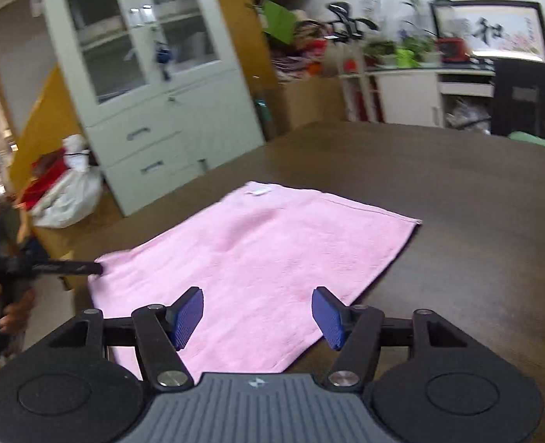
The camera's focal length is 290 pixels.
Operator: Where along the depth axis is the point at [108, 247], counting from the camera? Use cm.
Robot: 52.6 centimetres
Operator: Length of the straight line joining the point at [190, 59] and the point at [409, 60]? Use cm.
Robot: 119.1 centimetres
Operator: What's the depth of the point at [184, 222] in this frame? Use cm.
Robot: 48.4 centimetres
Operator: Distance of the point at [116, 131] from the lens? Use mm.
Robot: 1090 millimetres
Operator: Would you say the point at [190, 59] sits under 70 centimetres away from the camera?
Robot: No
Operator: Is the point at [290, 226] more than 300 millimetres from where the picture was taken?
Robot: Yes
